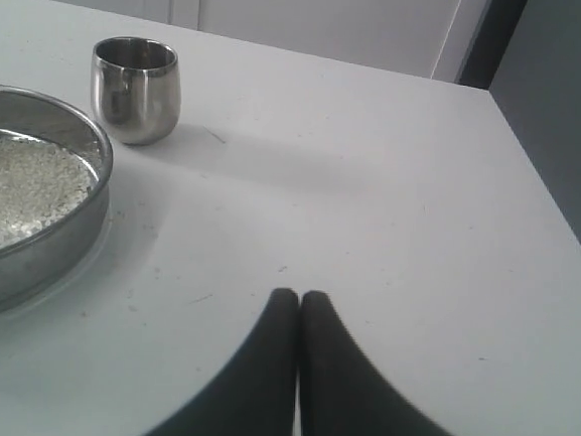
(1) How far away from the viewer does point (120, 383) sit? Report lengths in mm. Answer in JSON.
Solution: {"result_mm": 294}
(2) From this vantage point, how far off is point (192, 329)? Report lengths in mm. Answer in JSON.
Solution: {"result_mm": 329}
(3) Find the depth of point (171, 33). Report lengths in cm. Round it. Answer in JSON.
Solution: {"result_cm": 72}
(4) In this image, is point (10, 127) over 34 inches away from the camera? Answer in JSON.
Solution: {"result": false}
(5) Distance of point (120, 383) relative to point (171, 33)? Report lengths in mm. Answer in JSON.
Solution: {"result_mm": 564}
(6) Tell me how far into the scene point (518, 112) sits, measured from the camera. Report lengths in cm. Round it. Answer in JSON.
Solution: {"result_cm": 101}
